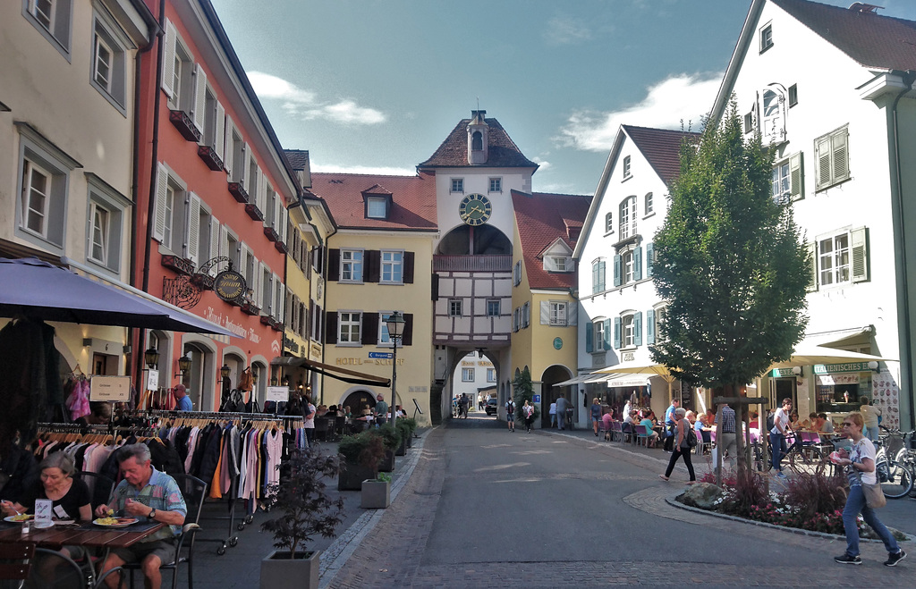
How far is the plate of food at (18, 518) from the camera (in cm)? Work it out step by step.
Endpoints: (4, 520), (33, 515)
True span ≈ 20.6 cm
Span in the image = √((33 − 4)² + (520 − 515)²) = 29 px
Focal length ≈ 850 px
Depth = focal length × true span / span in the image = 850 × 20.6 / 29 = 603.8 cm
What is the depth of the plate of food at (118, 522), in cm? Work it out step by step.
Endpoints: (92, 521), (135, 523)
True span ≈ 29.8 cm
Span in the image = √((135 − 92)² + (523 − 521)²) = 43 px
Depth = focal length × true span / span in the image = 850 × 29.8 / 43 = 589.1 cm
